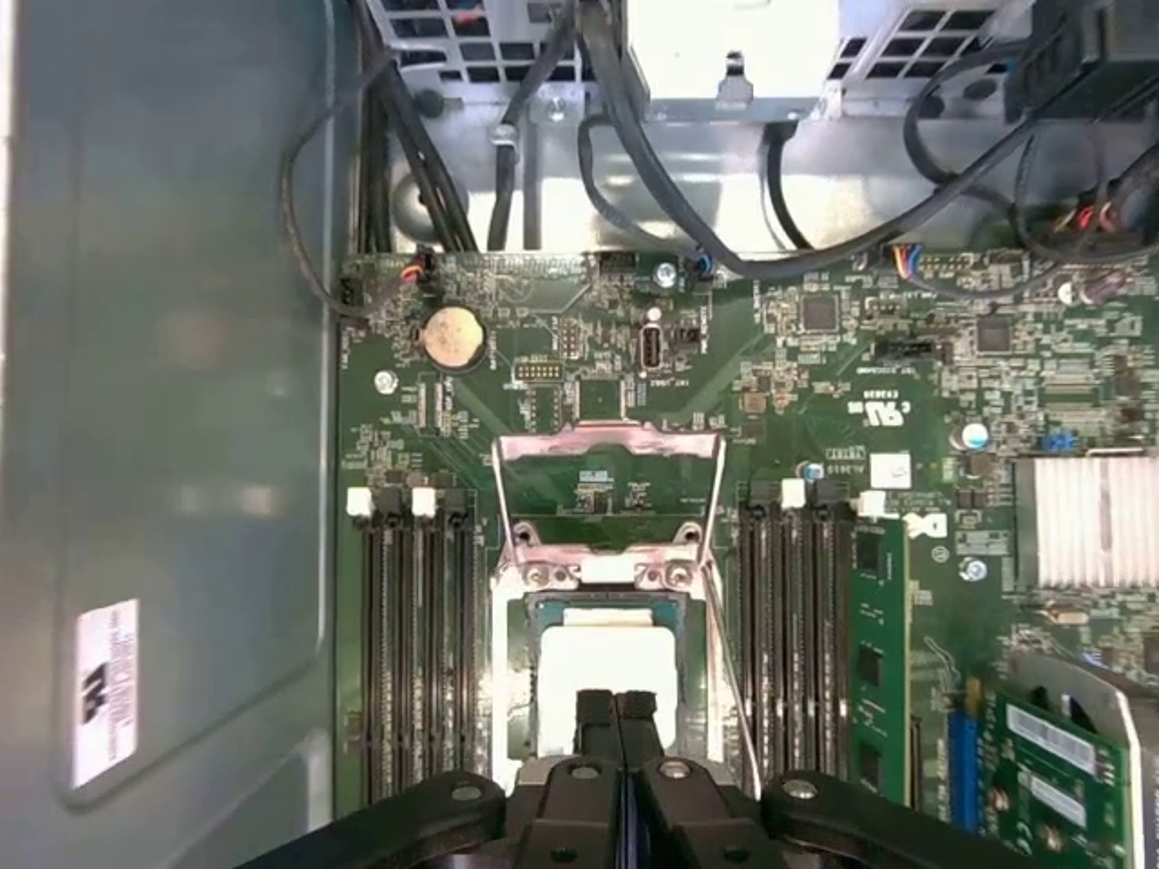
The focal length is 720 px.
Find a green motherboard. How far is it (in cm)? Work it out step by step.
Pixel: (879, 408)
Edges: (337, 540), (1032, 553)
Size in pixels = √((1032 − 337)² + (553 − 540)²) = 695 px
Actual size ≈ 22.7 cm
Distance from the camera = focal length × actual size / size in pixels = 720 × 22.7 / 695 = 23.5 cm
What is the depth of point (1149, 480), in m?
0.23
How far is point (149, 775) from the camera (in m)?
0.14
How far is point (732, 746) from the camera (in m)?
0.23
